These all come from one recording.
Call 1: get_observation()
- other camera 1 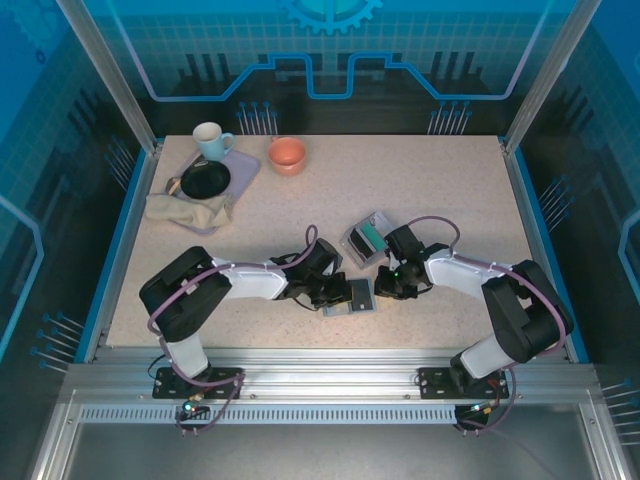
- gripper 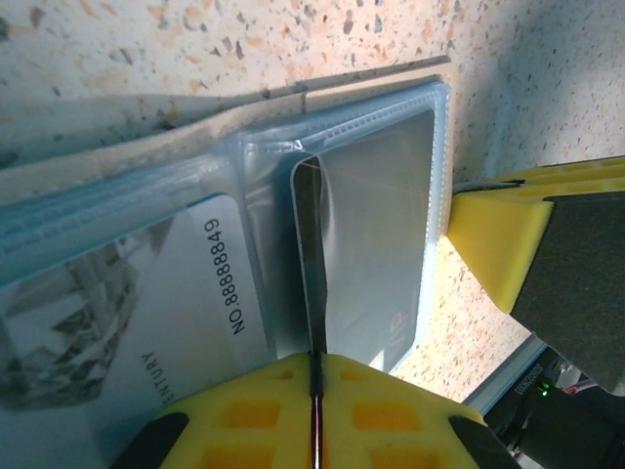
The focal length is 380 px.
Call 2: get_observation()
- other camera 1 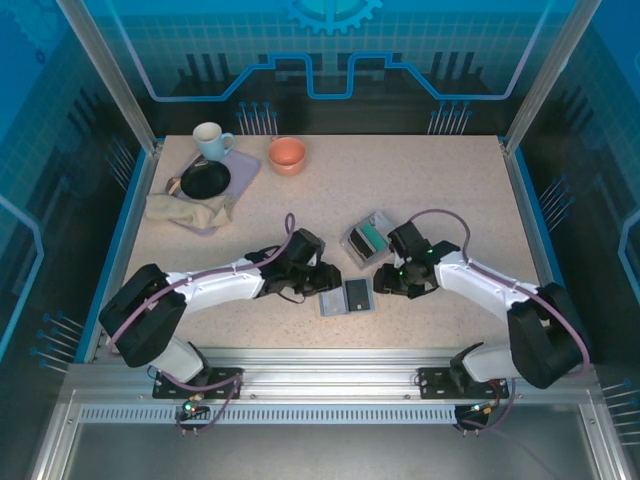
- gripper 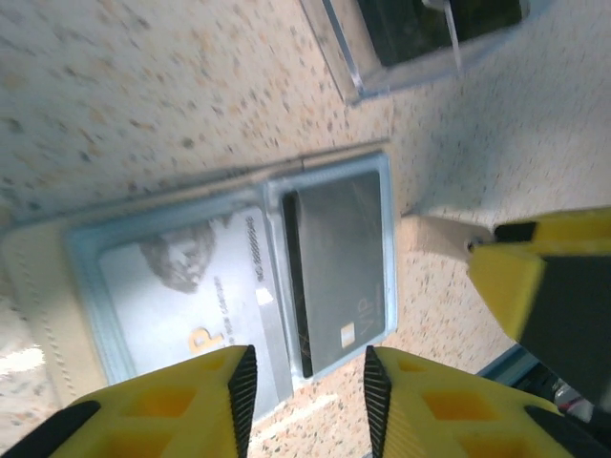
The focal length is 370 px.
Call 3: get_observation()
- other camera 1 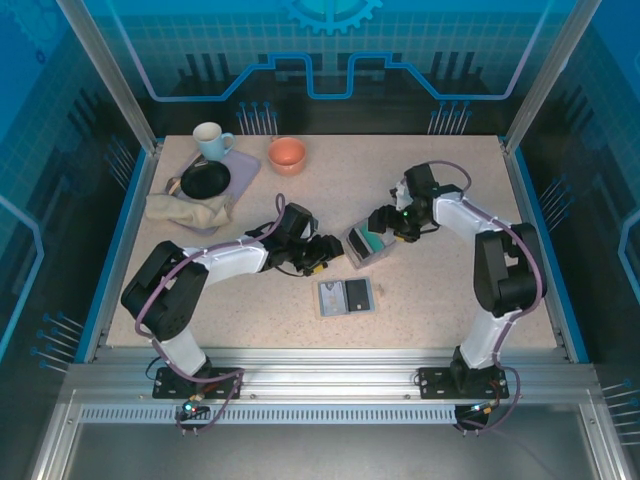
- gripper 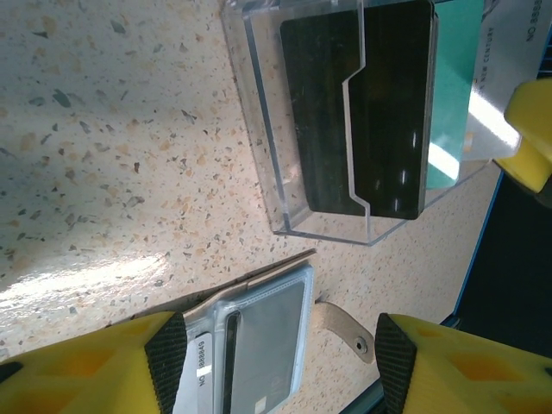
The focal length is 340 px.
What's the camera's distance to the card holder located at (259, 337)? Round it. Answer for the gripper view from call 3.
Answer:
17 cm
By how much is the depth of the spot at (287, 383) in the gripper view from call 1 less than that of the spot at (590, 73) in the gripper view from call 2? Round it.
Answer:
25 cm
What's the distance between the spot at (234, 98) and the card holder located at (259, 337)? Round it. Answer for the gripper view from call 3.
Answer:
12 cm
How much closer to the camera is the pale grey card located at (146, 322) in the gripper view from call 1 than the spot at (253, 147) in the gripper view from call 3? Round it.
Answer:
9 cm
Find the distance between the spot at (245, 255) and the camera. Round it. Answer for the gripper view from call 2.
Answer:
13 cm
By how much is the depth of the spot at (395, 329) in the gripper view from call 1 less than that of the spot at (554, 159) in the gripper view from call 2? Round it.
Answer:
19 cm
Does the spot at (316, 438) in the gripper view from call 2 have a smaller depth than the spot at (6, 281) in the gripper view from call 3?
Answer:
No
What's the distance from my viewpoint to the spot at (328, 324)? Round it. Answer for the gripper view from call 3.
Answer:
23 cm
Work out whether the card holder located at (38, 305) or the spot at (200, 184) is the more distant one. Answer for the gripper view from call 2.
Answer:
The spot at (200, 184)
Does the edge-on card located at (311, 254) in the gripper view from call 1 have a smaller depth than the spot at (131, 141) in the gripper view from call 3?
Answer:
Yes
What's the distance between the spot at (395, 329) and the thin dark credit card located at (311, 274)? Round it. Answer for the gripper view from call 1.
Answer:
6 cm
